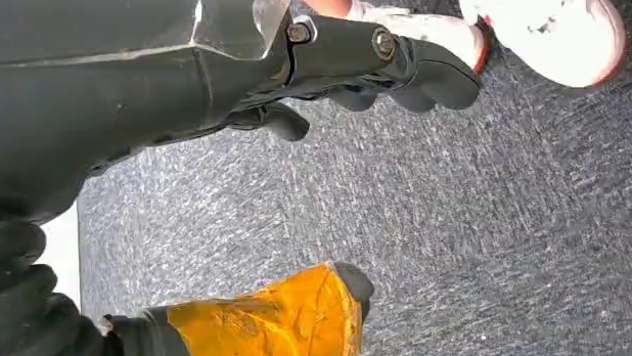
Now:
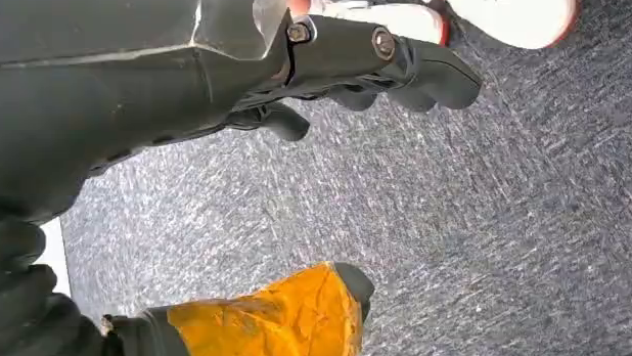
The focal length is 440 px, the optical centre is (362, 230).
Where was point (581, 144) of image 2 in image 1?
[611, 185]
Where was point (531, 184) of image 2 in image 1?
[553, 218]
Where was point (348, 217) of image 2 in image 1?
[362, 225]
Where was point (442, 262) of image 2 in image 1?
[452, 284]
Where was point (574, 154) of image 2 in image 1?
[602, 194]
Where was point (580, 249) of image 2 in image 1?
[596, 291]
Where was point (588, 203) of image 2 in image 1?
[610, 246]
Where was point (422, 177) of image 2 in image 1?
[443, 195]
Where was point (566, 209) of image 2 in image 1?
[586, 249]
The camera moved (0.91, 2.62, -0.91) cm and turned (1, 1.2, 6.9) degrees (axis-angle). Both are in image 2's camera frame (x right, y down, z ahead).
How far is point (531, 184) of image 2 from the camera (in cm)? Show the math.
In image 1: (553, 218)
Lens distortion: small
Without the rotation = (553, 218) rotated by (-1, -1.2, -6.9) degrees = (540, 204)
Shift in y = 204 - 184 = 20 px
Pixels from centre = 204 - 230 = -26 px
Depth = (focal length * move down - pixels from centre * move ahead) / shift = (440 * 2.62 - (-26) * (-0.91)) / 20 = (1152.8 - 23.66) / 20 = 1129.14 / 20 = 56.5 cm
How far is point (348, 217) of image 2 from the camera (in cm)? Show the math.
In image 1: (362, 225)
Lens distortion: small
Without the rotation = (362, 225) rotated by (-1, -1.2, -6.9) degrees = (353, 233)
Shift in y = 233 - 217 = 16 px
Pixels from centre = 233 - 230 = 3 px
Depth = (focal length * move down - pixels from centre * move ahead) / shift = (440 * 2.62 - 3 * (-0.91)) / 16 = (1152.8 - (-2.73)) / 16 = 1155.53 / 16 = 72.2 cm
